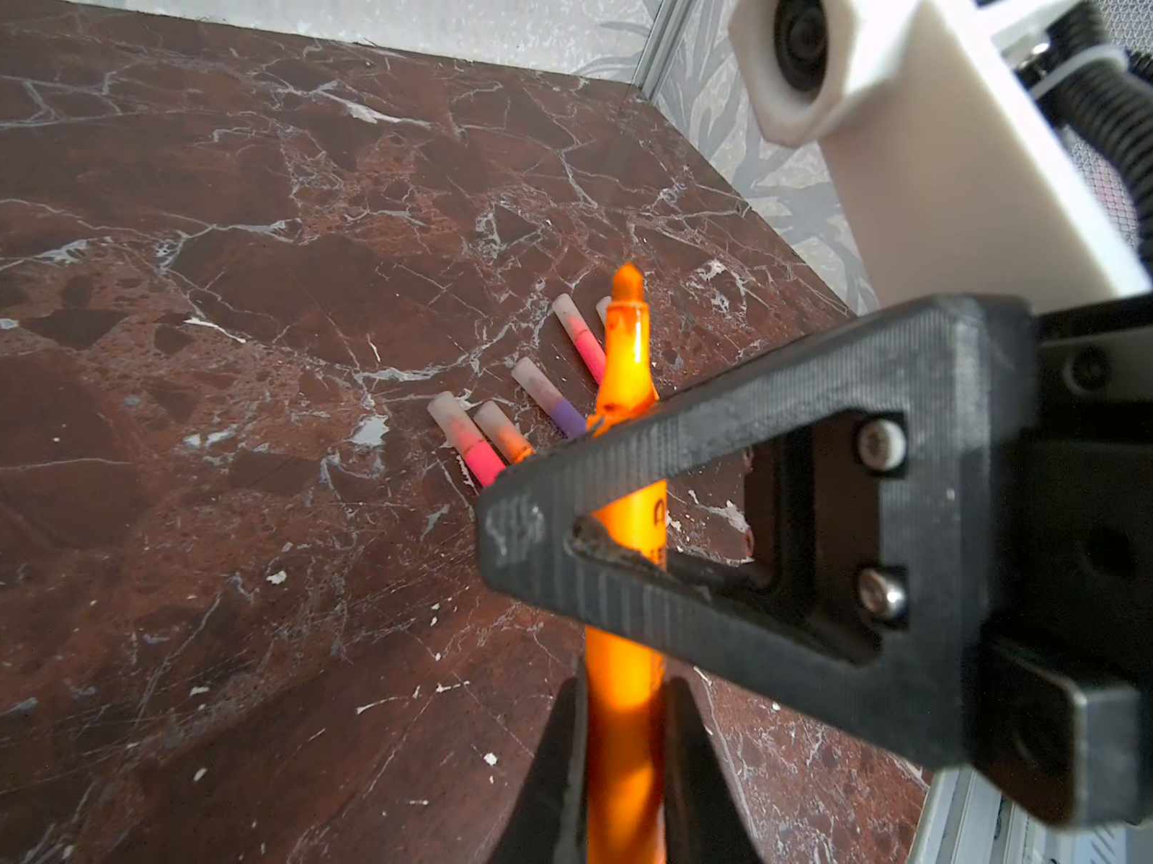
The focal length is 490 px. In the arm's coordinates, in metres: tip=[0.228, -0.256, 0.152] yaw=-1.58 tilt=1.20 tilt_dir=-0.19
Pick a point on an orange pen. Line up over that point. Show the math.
Orange pen: at (624, 664)
Going straight down, the gripper lands at: (625, 710)
Offset right in the picture: about -0.006 m
Offset up in the picture: about 0.004 m
Picture right, in the arm's axes = (cos(yaw), sin(yaw)) = (cos(-1.58), sin(-1.58)) = (-0.009, -1.000)
Picture up, in the arm's axes = (-sin(yaw), cos(yaw)) = (1.000, -0.009)
Move = offset right * picture right + offset up * picture up = -0.006 * (-0.009, -1.000) + 0.004 * (1.000, -0.009) = (0.004, 0.006) m
New position = tip + move = (0.228, -0.256) + (0.004, 0.006) = (0.232, -0.250) m
Length of the move = sqrt(0.004^2 + 0.006^2) = 0.007 m
Already lined up (within 0.02 m)? 0.007 < 0.02, so yes
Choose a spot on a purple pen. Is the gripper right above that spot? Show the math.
Purple pen: at (542, 385)
Going straight down, the gripper lands at: (625, 710)
Offset right in the picture: about 0.000 m
Offset up in the picture: about 0.197 m
Picture right, in the arm's axes = (cos(yaw), sin(yaw)) = (cos(-1.58), sin(-1.58)) = (-0.009, -1.000)
Picture up, in the arm's axes = (-sin(yaw), cos(yaw)) = (1.000, -0.009)
Move = offset right * picture right + offset up * picture up = 0.000 * (-0.009, -1.000) + 0.197 * (1.000, -0.009) = (0.197, -0.002) m
New position = tip + move = (0.228, -0.256) + (0.197, -0.002) = (0.425, -0.258) m
Length of the move = sqrt(0.197^2 + (-0.002)^2) = 0.197 m
Lined up (within 0.02 m)? 0.197 >= 0.02, so no
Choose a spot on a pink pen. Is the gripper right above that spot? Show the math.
Pink pen: at (566, 310)
Going straight down, the gripper lands at: (625, 710)
Offset right in the picture: about 0.010 m (measured parallel to the ground, though from here the point appears left of the landing spot)
Offset up in the picture: about 0.271 m
Picture right, in the arm's axes = (cos(yaw), sin(yaw)) = (cos(-1.58), sin(-1.58)) = (-0.009, -1.000)
Picture up, in the arm's axes = (-sin(yaw), cos(yaw)) = (1.000, -0.009)
Move = offset right * picture right + offset up * picture up = 0.010 * (-0.009, -1.000) + 0.271 * (1.000, -0.009) = (0.271, -0.012) m
New position = tip + move = (0.228, -0.256) + (0.271, -0.012) = (0.499, -0.268) m
Length of the move = sqrt(0.271^2 + (-0.012)^2) = 0.271 m
Lined up (within 0.02 m)? 0.271 >= 0.02, so no
